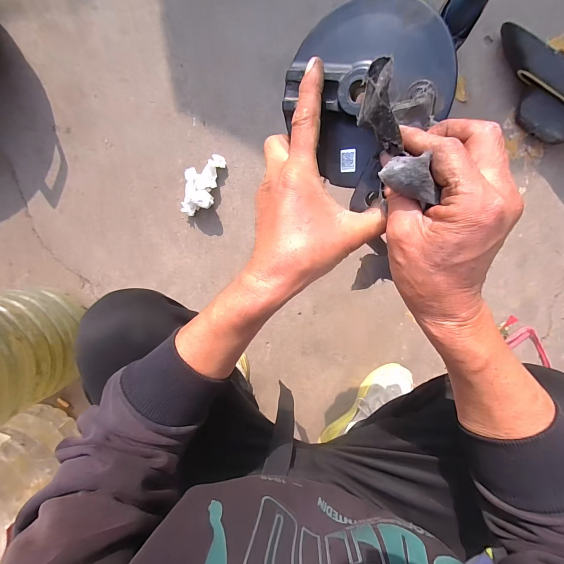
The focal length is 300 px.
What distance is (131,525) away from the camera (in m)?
0.20

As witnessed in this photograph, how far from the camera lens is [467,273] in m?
0.20

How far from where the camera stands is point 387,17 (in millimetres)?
213

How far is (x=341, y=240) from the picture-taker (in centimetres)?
22.5

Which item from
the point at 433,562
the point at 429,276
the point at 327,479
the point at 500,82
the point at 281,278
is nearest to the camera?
the point at 429,276

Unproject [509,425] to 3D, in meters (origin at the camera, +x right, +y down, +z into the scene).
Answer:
(0.169, 0.107, 0.224)

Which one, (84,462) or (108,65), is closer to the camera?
(84,462)

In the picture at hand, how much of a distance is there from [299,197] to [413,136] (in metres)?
0.08

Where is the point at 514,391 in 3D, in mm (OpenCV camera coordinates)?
(169, 79, 219)

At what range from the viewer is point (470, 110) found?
59.4 cm

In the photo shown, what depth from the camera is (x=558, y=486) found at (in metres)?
0.22

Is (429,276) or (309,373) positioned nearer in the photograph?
(429,276)

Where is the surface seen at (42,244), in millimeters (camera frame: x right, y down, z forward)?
(-523, -83, 659)

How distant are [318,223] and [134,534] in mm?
248

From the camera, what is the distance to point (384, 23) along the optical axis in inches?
8.44

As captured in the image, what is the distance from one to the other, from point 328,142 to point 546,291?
67.9cm

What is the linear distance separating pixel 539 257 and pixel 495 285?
0.344 feet

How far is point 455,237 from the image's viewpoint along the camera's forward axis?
18.3 cm

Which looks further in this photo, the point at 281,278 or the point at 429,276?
the point at 281,278

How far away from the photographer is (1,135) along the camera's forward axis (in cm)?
60.6

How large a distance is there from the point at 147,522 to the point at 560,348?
0.84 m

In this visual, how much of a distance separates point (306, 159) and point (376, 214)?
0.220 ft

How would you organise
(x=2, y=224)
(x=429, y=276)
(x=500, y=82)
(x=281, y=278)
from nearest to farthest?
(x=429, y=276)
(x=281, y=278)
(x=500, y=82)
(x=2, y=224)
